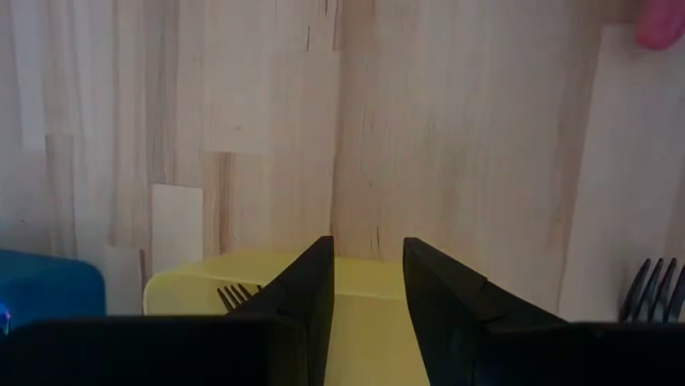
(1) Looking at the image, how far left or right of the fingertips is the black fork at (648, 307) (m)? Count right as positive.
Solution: 0.16
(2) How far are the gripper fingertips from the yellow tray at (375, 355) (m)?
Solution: 0.15
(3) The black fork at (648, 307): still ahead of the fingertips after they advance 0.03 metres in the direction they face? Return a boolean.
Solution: True
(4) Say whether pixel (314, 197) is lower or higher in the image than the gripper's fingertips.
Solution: Higher
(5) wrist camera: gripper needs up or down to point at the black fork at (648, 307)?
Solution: down
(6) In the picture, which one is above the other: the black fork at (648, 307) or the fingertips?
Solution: The fingertips
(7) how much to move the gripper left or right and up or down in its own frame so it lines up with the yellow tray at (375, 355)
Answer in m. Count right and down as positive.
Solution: 0.01, 0.12
